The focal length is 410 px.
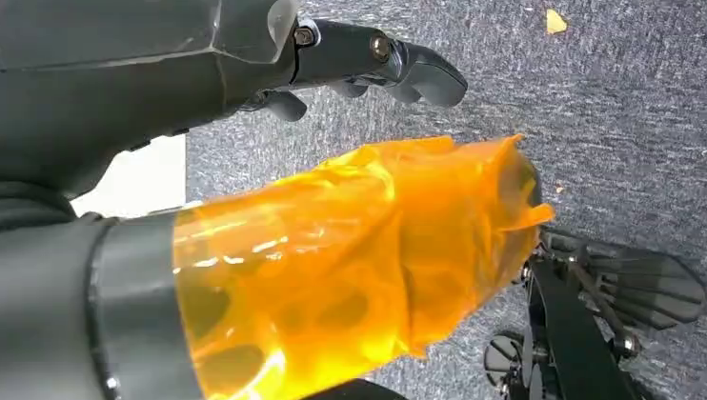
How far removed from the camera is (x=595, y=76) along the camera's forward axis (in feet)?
1.765

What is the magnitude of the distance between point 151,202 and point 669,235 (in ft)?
4.295

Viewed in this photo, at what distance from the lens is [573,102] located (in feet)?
1.842

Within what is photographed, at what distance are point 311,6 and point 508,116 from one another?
1.668 ft

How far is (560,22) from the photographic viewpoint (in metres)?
0.559

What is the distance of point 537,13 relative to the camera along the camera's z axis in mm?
577

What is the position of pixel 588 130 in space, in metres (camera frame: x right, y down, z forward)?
(0.322, -0.096, 0.553)

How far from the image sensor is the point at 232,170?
1167mm

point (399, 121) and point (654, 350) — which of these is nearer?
point (654, 350)

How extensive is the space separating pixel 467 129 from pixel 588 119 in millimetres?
181

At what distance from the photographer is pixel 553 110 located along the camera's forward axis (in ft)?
1.902

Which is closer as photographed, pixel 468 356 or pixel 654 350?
pixel 654 350

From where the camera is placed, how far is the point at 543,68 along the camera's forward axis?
0.582 metres

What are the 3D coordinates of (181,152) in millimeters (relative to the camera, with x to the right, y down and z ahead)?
(-570, -156, 1354)

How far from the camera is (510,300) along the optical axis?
0.677m

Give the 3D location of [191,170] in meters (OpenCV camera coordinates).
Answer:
(-0.532, -0.098, 1.340)

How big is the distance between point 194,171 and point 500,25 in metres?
1.035

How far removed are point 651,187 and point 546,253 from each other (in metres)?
0.155

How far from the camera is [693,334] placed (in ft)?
1.665

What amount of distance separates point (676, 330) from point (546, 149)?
288 millimetres
